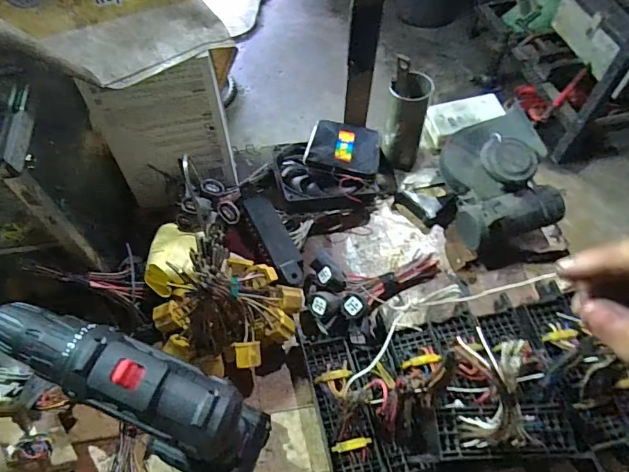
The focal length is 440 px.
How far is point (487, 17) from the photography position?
6.658 feet

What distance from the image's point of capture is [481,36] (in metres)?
1.920

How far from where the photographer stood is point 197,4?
436 millimetres

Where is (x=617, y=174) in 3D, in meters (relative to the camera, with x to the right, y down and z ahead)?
(1.101, -0.223, 1.717)

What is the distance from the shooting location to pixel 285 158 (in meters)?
0.594

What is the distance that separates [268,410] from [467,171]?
359 mm

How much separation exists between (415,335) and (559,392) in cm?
13.4

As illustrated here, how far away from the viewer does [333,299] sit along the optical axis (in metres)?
0.445

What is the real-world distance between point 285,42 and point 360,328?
200.2cm

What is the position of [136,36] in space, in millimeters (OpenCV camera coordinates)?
(-164, -184, 392)

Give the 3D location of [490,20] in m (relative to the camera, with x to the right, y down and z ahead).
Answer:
(0.768, -0.945, 2.014)

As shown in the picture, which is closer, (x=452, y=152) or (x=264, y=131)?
(x=452, y=152)

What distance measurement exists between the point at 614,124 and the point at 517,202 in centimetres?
146.2

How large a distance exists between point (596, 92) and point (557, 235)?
132.5cm

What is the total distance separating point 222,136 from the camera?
516 mm

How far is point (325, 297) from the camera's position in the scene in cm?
44.5

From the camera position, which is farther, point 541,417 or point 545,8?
point 545,8

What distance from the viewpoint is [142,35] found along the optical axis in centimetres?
39.7

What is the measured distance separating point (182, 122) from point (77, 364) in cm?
30.9

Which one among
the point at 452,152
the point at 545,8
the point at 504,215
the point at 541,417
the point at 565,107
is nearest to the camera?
the point at 541,417

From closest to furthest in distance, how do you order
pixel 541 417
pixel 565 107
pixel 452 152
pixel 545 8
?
pixel 541 417 < pixel 452 152 < pixel 565 107 < pixel 545 8

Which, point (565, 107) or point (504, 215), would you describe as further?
point (565, 107)

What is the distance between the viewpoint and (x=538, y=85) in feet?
5.705
